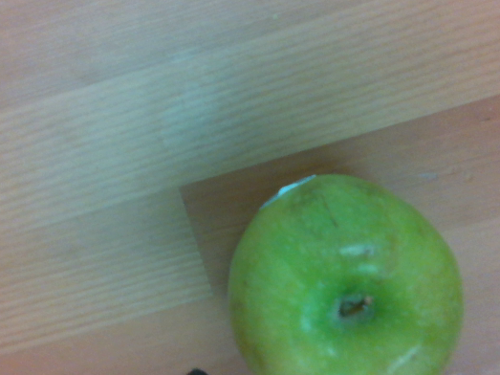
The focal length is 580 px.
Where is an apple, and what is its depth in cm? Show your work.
Pixel: (345, 292)
Edge pixels: (228, 291), (462, 291)
Size in the image = 462 - 228 = 234 px
Physical size: about 6.4 cm
Depth = focal length * physical size / size in the image = 580 * 6.4 / 234 = 15.9 cm
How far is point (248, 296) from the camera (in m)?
0.159
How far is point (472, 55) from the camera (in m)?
0.189
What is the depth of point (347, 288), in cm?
15.0
